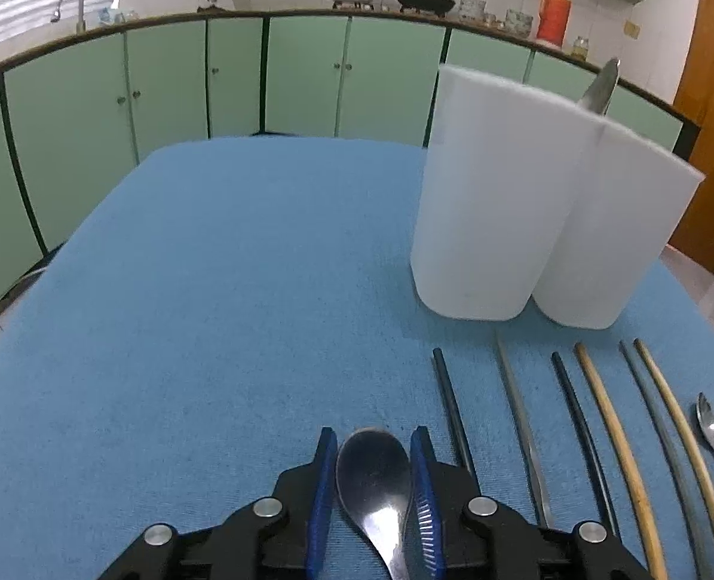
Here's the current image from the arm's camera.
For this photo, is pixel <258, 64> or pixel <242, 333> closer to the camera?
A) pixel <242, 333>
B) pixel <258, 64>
A
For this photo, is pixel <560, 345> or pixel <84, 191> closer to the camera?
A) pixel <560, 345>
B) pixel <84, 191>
A
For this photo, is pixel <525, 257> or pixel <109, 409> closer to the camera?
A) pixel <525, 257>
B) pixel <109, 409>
B
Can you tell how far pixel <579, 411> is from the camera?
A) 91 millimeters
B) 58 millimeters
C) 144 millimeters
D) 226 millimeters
C
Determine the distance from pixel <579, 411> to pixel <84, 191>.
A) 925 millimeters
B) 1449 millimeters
B
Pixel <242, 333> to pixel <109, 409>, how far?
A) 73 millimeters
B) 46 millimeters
A
